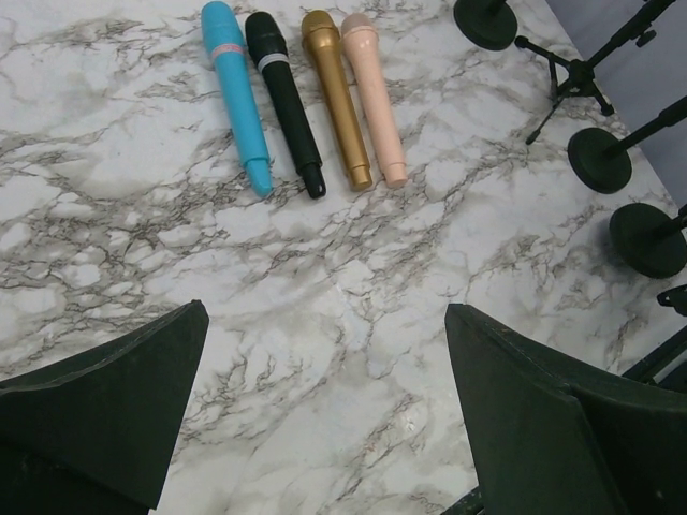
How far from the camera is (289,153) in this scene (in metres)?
0.492

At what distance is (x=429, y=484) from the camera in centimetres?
42.6

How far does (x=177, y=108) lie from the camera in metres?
0.468

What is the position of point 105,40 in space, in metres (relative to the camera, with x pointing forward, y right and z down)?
(0.468, -0.271, -0.250)

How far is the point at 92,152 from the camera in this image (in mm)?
426

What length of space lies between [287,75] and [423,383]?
0.380m

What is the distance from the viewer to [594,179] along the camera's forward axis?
61.6 cm

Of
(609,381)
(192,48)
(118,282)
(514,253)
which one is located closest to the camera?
(609,381)

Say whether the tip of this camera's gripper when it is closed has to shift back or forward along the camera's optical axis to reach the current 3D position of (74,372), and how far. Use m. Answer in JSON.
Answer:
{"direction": "back", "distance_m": 0.063}

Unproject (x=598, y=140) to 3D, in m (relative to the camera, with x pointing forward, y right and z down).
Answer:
(0.644, 0.390, -0.190)

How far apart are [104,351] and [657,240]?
0.658 m

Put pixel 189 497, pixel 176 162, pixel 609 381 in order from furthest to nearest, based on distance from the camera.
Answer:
pixel 176 162 → pixel 189 497 → pixel 609 381

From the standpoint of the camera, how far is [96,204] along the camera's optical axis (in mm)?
412

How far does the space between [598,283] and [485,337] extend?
1.836ft

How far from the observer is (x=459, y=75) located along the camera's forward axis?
2.019ft

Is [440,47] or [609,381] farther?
[440,47]

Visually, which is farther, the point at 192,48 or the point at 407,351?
the point at 192,48

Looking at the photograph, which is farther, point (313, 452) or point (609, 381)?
point (313, 452)

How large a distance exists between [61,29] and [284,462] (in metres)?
0.515

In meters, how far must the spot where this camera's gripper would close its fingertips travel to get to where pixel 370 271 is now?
0.330

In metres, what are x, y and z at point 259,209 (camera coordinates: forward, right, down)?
(0.460, -0.095, -0.058)

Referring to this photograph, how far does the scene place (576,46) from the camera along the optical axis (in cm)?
73.5

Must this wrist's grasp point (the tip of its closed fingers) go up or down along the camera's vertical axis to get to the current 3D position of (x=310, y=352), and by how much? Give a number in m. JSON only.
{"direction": "down", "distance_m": 0.073}

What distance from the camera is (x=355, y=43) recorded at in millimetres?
527

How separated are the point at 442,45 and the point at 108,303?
566 mm

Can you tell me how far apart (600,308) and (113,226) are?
0.600m

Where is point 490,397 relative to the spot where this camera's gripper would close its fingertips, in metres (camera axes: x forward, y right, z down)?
(-0.045, 0.042, 0.015)
